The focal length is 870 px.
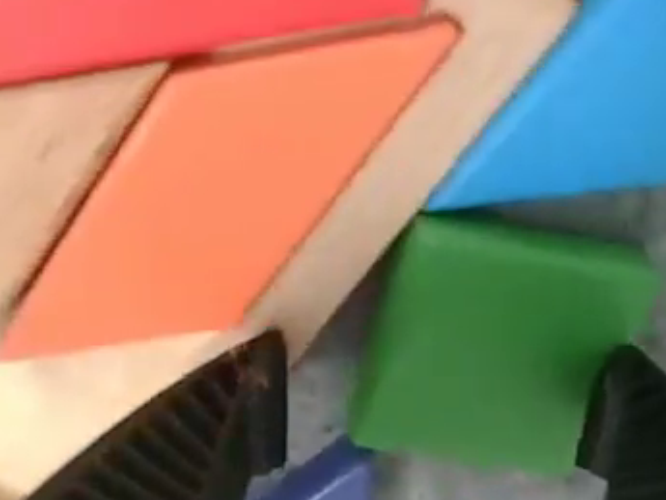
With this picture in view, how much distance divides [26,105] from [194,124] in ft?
0.07

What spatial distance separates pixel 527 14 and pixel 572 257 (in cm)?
3.4

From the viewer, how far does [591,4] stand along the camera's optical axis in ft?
0.34

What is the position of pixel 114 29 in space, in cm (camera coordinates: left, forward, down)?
(2.5, 9.9, -2.5)

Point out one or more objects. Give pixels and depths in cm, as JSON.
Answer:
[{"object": "green square", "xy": [500, 340], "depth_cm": 12.3}, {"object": "light blue triangle", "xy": [597, 70], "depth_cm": 10.6}]

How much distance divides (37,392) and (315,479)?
0.145ft

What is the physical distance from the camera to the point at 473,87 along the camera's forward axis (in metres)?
0.10

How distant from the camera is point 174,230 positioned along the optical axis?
0.368 ft

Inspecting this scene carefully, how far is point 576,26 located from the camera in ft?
0.35

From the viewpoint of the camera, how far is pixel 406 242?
0.385ft

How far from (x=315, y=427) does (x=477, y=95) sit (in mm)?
60

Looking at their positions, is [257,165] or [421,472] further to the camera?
[421,472]

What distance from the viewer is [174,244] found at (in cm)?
11.3

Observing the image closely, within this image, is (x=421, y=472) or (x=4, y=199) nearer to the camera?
(x=4, y=199)

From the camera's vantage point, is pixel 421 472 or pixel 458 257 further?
pixel 421 472

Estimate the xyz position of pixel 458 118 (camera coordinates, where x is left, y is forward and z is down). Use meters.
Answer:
(-0.015, 0.107, -0.016)

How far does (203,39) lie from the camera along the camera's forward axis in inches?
3.94

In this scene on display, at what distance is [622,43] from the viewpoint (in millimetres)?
105
